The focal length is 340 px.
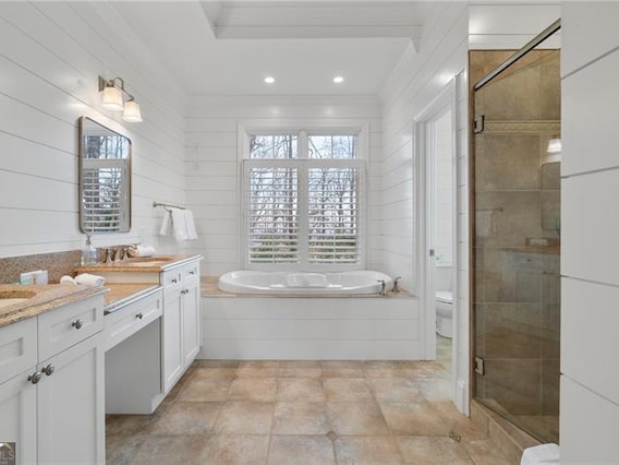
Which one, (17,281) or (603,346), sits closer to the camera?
(603,346)

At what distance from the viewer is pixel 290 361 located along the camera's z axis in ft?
9.62

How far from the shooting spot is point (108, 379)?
206cm

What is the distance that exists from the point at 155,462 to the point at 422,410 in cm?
159

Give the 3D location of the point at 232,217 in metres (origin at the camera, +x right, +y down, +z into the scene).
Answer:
(-0.92, -0.18, 4.00)

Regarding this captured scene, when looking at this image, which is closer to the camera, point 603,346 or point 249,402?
point 603,346

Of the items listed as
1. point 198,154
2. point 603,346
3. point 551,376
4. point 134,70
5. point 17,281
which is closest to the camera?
point 603,346

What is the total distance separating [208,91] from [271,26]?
1361 millimetres

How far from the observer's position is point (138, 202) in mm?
2806

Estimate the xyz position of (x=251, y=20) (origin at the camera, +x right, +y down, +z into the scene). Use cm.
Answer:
(-47, -171, 271)

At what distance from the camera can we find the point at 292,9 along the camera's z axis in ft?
8.88

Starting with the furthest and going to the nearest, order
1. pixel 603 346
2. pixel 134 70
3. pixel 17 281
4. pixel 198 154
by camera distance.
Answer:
pixel 198 154
pixel 134 70
pixel 17 281
pixel 603 346

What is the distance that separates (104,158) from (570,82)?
250cm

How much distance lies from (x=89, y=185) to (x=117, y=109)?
0.54 metres

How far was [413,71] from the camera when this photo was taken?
2.94m

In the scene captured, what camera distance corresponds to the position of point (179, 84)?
3.56 meters

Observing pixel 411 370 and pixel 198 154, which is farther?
pixel 198 154

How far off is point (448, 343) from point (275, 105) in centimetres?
319

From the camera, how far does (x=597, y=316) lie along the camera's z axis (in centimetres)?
59

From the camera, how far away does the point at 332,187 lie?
159 inches

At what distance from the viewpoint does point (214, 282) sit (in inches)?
142

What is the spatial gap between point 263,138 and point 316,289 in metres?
2.09

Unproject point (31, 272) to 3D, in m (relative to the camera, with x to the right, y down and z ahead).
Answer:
(-1.36, 0.19, 1.59)
